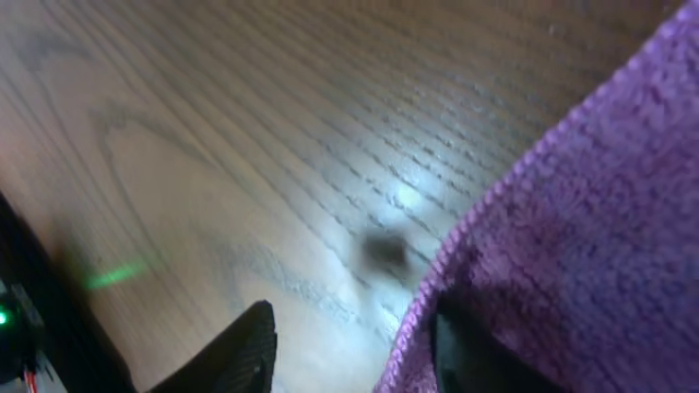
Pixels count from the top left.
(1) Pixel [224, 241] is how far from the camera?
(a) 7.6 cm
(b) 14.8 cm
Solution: b
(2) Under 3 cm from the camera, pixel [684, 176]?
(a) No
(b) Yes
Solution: a
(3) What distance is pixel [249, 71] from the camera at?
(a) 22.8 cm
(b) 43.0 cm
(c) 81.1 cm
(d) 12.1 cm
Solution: d
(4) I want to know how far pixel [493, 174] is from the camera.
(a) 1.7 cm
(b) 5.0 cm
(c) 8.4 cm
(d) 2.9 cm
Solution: c
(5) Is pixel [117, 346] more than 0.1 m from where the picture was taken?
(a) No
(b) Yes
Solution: b
